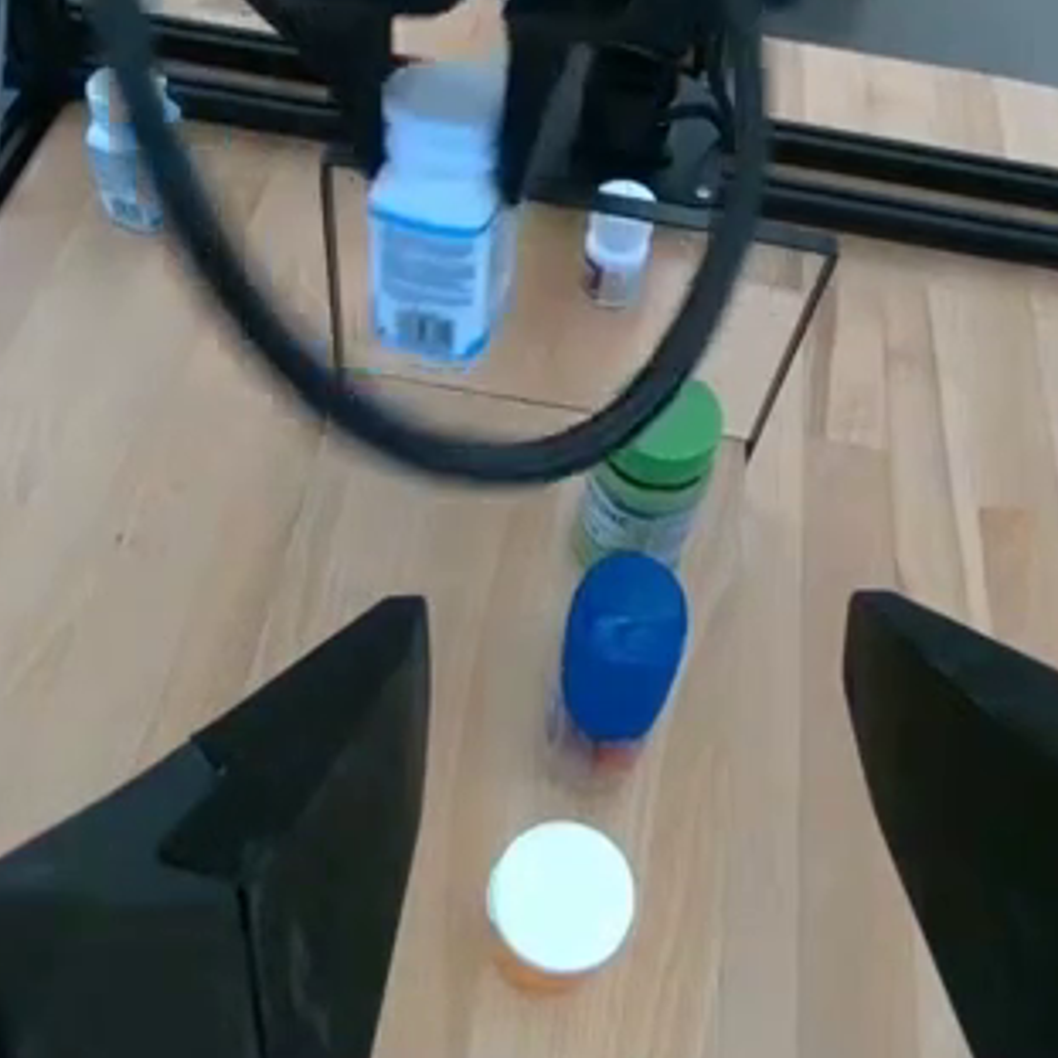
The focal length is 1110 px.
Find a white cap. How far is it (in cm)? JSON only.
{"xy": [563, 882], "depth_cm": 34.6}
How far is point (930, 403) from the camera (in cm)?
62.0
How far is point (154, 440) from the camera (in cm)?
55.9
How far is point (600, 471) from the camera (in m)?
0.438
